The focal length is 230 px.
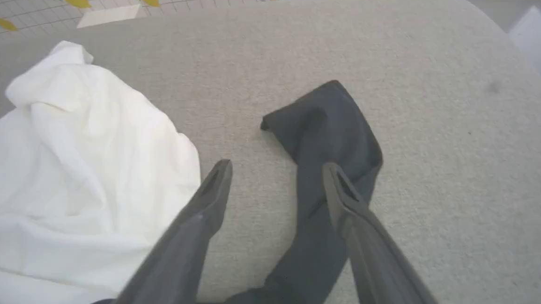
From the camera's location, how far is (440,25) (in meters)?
0.291

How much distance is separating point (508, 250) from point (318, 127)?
184 millimetres

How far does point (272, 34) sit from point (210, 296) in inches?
11.42

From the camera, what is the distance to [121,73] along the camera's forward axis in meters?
0.269

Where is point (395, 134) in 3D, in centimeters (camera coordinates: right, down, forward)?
(12.0, -1.7, 22.0)

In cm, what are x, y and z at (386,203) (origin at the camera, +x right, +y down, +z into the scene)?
(9.9, 4.4, 19.7)

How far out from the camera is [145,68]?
0.271 metres

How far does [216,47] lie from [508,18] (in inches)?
42.49

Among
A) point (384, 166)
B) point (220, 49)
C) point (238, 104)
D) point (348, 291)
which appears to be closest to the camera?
point (348, 291)

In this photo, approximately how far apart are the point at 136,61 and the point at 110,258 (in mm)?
227

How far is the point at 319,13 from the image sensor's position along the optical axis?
1.021ft

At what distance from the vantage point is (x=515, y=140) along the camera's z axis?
21.5cm

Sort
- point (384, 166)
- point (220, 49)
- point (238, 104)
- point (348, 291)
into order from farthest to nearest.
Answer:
point (220, 49)
point (238, 104)
point (384, 166)
point (348, 291)

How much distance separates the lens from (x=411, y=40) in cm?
27.7

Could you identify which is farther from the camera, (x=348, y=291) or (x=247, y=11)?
(x=247, y=11)

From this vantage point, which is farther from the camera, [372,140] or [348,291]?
[372,140]

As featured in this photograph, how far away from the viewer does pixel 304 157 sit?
0.205 metres

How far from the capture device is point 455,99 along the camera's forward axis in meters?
0.236

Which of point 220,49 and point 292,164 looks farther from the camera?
point 220,49

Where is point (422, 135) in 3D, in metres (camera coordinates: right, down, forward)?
(0.145, -0.015, 0.219)

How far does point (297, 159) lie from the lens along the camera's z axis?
0.212m

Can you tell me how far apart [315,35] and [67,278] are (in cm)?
33.7

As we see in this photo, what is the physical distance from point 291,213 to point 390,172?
0.315ft
